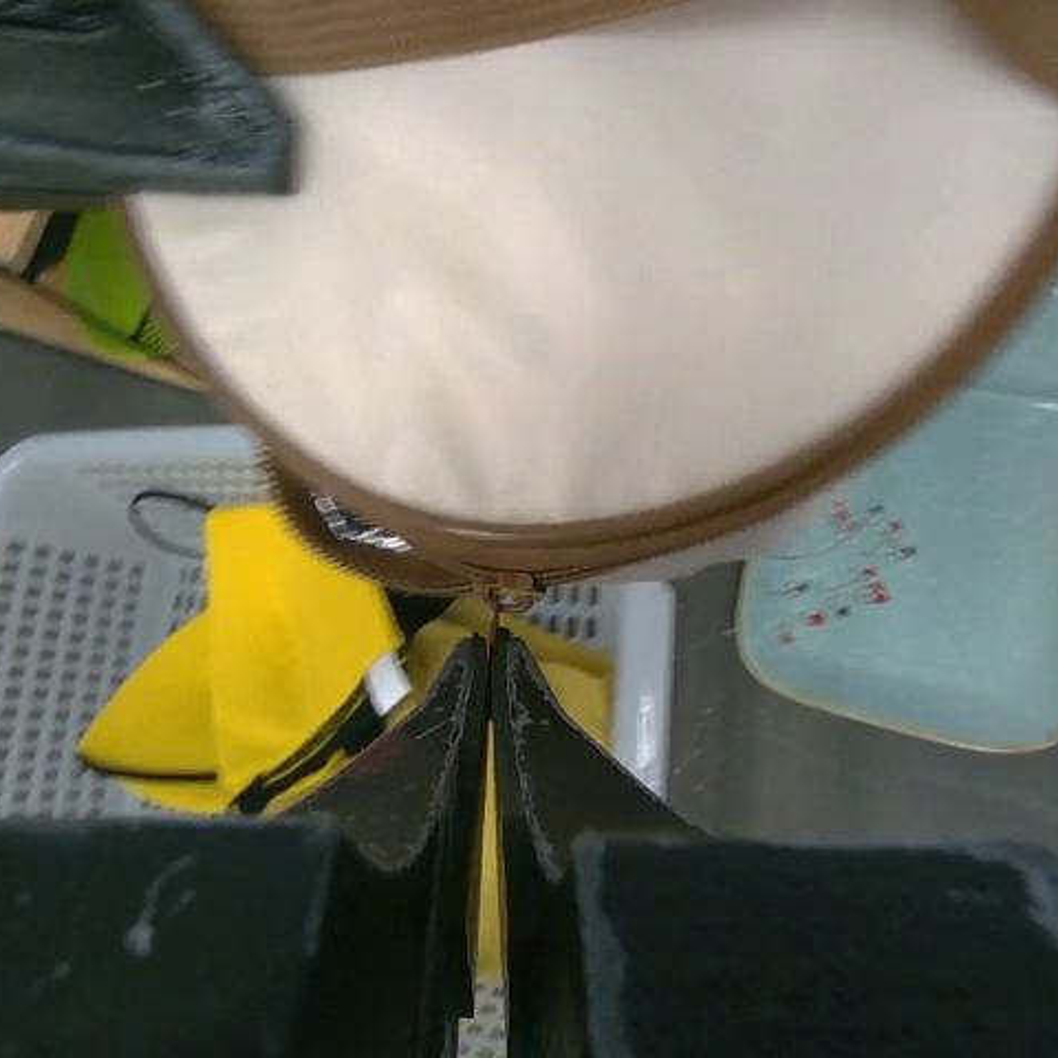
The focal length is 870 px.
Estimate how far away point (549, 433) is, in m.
0.121
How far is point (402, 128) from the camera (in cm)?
13.3
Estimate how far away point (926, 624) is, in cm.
36.1
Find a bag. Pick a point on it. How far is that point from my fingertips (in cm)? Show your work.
Where the fingertips would meet: at (491, 653), depth ≈ 14.9 cm
Bag: at (613, 274), depth ≈ 11.8 cm
Ahead = object depth - fingertip depth = 11.8 - 14.9 = -3.1 cm
Right of the fingertips ≈ 1.7 cm
Down from the fingertips ≈ -5.6 cm
Straight-line distance = √(ahead² + right² + down²) = √((-3.1)² + 1.7² + (-5.6)²) = 6.6 cm
